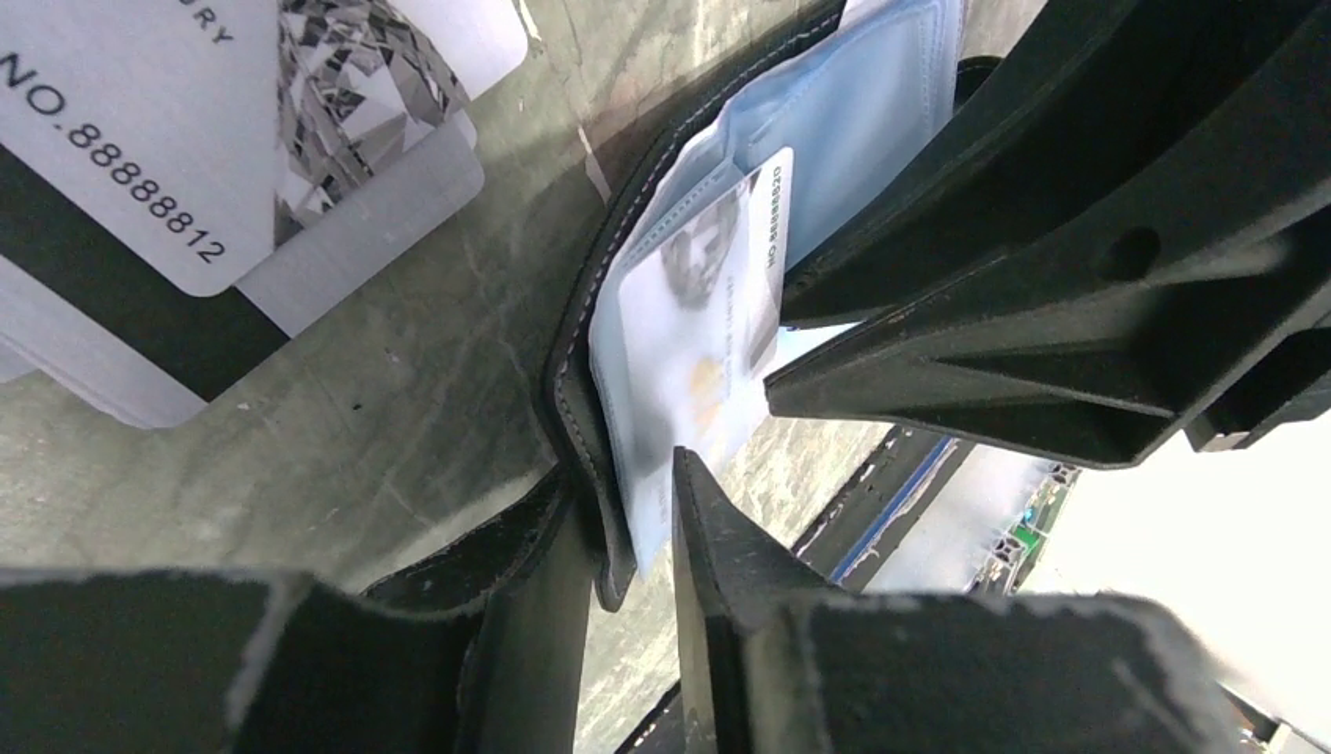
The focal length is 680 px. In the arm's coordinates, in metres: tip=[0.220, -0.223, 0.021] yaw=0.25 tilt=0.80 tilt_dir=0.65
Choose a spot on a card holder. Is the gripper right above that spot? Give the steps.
Card holder: at (805, 95)
Going straight down, the gripper lands at: (636, 460)
Offset right in the picture ≈ 0.051 m
Offset up in the picture ≈ 0.069 m
Picture right, in the arm's axes = (cos(yaw), sin(yaw)) = (cos(0.25), sin(0.25)) = (0.969, 0.247)
Picture up, in the arm's axes = (-sin(yaw), cos(yaw)) = (-0.247, 0.969)
Move = offset right * picture right + offset up * picture up = 0.051 * (0.969, 0.247) + 0.069 * (-0.247, 0.969) = (0.032, 0.079) m
Target = tip + move = (0.220, -0.223) + (0.032, 0.079) = (0.252, -0.144) m
Distance to move = sqrt(0.032^2 + 0.079^2) = 0.085 m
Lined up (within 0.02 m)? 0.085 >= 0.02, so no
